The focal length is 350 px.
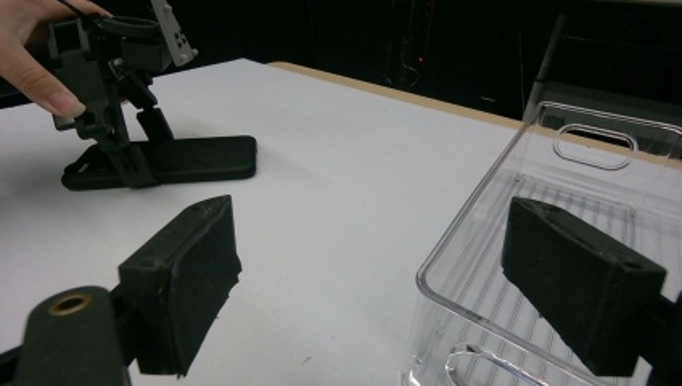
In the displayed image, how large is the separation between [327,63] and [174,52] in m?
1.549

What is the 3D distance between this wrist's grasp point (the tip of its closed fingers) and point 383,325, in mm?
112

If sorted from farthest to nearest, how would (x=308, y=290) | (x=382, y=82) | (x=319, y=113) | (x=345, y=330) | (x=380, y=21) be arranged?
(x=382, y=82)
(x=380, y=21)
(x=319, y=113)
(x=308, y=290)
(x=345, y=330)

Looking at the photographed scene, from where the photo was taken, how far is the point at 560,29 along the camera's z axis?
1359 millimetres

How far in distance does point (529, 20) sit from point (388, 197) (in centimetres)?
175.7

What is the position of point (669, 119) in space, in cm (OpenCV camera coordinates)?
(123.3, -27.1, 130.1)

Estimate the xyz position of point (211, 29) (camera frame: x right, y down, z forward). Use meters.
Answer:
(-0.507, -0.641, 1.370)

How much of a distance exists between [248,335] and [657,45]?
185.3 centimetres

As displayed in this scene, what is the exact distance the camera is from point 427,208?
0.293 m

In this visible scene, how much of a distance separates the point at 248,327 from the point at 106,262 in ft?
0.377

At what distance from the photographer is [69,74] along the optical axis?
0.251 metres

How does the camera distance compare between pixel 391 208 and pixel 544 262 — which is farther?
pixel 391 208

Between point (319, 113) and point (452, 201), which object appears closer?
point (452, 201)

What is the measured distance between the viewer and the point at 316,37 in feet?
5.535

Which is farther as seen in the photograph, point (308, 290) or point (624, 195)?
point (624, 195)

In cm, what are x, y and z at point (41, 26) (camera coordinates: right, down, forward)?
(-22.6, -12.5, 26.3)

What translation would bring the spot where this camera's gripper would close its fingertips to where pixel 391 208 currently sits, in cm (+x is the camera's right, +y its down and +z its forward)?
(3.4, 0.7, 18.0)

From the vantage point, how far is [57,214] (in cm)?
27.4

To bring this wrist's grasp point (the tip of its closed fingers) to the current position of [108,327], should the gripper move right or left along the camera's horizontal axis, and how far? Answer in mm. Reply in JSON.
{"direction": "left", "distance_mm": 43}

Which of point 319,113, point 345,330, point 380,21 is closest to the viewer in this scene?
point 345,330

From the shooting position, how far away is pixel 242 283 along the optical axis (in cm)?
22.2

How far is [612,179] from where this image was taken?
301mm

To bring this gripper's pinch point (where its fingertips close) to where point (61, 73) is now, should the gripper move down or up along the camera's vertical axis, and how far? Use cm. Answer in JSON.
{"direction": "up", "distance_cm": 9.2}

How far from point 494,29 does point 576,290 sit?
202.8cm

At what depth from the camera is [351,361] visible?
0.181m

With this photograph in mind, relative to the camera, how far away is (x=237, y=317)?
0.201 metres

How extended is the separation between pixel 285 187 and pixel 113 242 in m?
0.138
